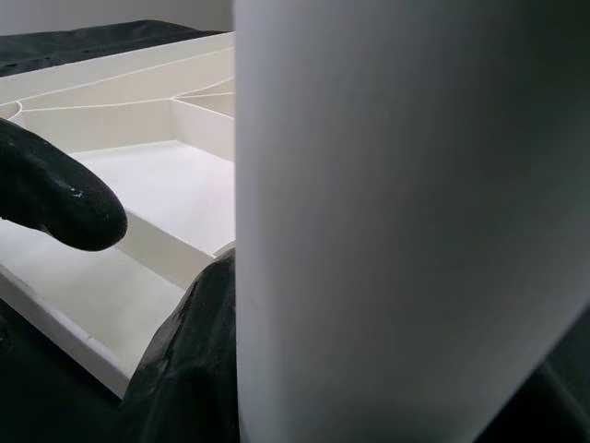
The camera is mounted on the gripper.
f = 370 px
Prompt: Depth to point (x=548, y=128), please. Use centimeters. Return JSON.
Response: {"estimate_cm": 4.4}

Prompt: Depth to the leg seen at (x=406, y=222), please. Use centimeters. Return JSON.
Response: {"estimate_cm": 5.1}

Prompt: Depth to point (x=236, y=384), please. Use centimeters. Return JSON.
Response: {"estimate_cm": 6.1}

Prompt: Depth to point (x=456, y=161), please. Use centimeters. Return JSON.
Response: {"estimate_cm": 4.6}

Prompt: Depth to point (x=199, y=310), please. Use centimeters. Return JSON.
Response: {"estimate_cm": 6.5}

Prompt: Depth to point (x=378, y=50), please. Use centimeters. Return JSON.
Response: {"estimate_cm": 4.4}

